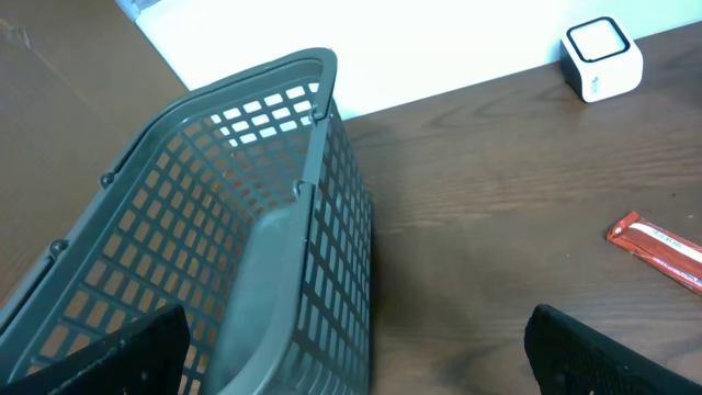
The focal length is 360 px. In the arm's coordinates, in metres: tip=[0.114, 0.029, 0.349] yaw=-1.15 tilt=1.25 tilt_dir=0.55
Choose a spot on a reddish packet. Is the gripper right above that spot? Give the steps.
Reddish packet: at (664, 250)
Going straight down, the gripper lands: below the picture
Gap right in the picture ≈ 0.242 m
Gap up in the picture ≈ 0.185 m
Picture right, in the arm's axes = (cos(yaw), sin(yaw)) = (cos(-1.15), sin(-1.15)) = (0.408, -0.913)
Picture up, in the arm's axes = (-sin(yaw), cos(yaw)) = (0.913, 0.408)
Move = gap right × picture right + gap up × picture up = 0.242 × (0.408, -0.913) + 0.185 × (0.913, 0.408) = (0.268, -0.145) m
Goal = tip + move = (0.114, 0.029) + (0.268, -0.145) = (0.382, -0.116) m
Length of the move = √(0.268² + (-0.145)²) = 0.305 m
Lined up (within 0.02 m)? 0.305 ≥ 0.02, so no
